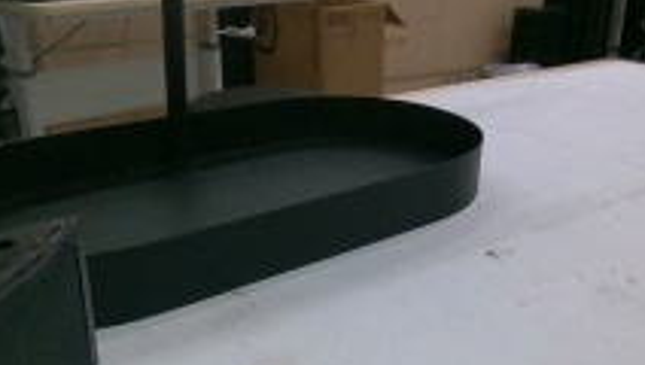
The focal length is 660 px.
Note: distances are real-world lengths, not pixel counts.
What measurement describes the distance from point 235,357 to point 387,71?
10.043 ft

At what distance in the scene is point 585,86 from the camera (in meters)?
0.621

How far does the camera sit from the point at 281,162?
41.4 cm

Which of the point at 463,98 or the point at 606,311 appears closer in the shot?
the point at 606,311

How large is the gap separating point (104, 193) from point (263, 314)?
0.157m

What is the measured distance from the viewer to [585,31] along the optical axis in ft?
5.375

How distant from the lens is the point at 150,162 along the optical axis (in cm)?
39.0

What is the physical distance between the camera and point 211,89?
211.2 centimetres

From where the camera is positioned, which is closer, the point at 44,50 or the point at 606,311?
the point at 606,311

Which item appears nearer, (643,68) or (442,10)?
(643,68)

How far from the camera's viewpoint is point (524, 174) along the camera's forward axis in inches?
15.57

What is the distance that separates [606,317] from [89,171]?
0.903 feet

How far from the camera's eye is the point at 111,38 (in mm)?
1987

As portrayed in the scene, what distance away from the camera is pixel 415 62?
3270 millimetres

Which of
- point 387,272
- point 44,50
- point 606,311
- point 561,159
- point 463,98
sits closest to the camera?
point 606,311

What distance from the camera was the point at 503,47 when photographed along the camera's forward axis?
11.666ft

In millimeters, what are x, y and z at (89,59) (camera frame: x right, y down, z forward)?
(-682, -360, 1972)

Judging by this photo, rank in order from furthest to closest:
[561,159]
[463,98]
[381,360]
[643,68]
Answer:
[643,68]
[463,98]
[561,159]
[381,360]

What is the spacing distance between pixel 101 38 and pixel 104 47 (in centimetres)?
2.7

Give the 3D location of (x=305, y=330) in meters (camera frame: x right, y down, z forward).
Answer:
(-0.006, 0.054, 0.241)

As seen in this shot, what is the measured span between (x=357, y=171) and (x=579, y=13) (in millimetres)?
1436

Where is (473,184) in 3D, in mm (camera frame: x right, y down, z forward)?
(79, 1, 346)

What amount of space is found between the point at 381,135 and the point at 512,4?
330.5 centimetres
